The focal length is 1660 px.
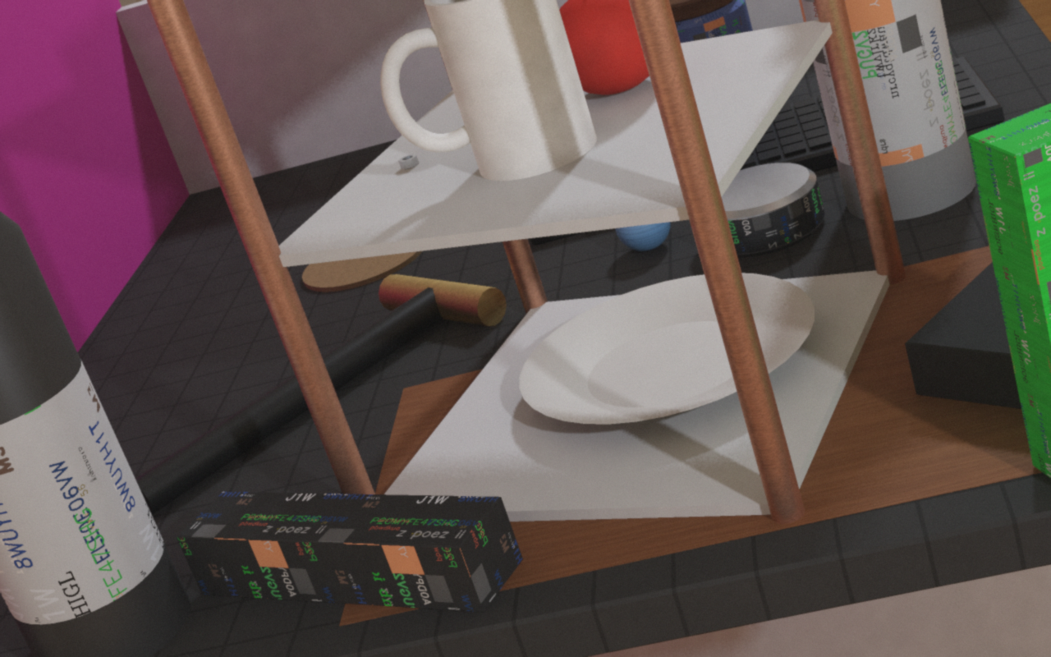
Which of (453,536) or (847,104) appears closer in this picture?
(453,536)

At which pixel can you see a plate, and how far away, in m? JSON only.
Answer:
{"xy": [656, 351], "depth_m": 1.013}

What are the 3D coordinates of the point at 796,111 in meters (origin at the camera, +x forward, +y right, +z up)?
(1.309, 0.214, 0.171)

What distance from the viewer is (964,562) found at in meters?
0.782

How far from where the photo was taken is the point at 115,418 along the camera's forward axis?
1.203m

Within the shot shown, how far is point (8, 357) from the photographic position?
81.6cm

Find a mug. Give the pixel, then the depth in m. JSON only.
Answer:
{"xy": [499, 85], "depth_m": 0.849}

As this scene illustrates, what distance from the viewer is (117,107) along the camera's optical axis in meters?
1.546

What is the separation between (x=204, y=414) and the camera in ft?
3.809

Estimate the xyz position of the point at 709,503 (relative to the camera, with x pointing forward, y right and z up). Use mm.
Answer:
(849, 94, -89)

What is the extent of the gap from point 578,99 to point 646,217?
0.393 ft

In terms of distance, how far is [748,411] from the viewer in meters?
0.799

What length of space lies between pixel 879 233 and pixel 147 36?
33.83 inches

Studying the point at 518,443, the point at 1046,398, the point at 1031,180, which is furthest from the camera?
the point at 518,443

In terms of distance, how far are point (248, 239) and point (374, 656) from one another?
224mm

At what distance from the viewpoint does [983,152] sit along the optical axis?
0.727m

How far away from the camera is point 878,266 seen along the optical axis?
1024mm

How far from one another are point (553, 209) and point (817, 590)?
224 mm

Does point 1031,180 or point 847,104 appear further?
point 847,104
